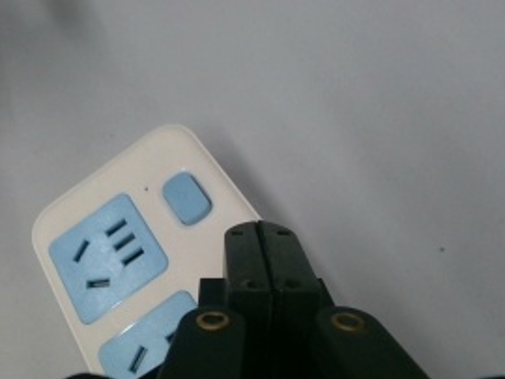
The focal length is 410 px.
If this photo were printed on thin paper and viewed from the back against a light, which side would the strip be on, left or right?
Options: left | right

right

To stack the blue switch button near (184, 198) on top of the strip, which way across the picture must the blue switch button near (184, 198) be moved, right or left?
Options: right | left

left

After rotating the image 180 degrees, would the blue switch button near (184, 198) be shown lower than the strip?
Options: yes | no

yes

